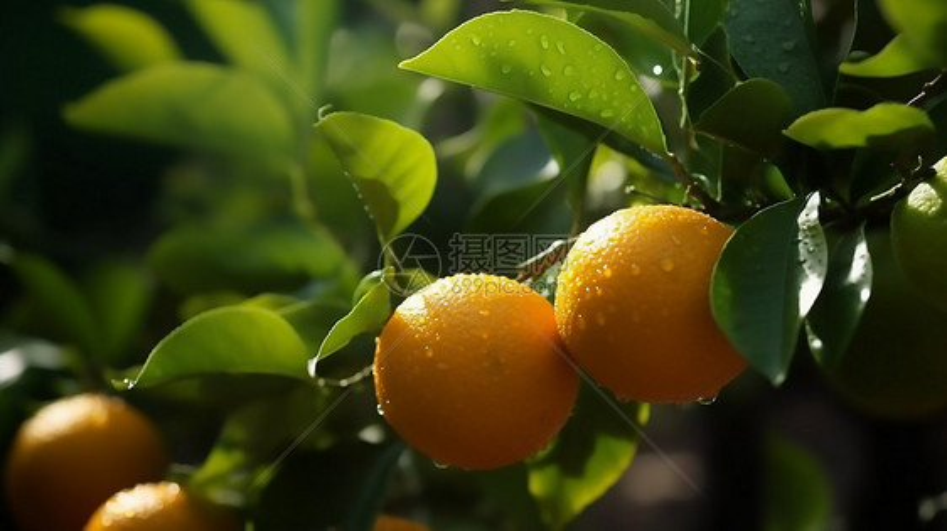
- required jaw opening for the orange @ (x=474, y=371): 69 mm
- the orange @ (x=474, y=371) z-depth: 561 mm
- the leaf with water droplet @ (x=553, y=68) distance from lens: 576 mm
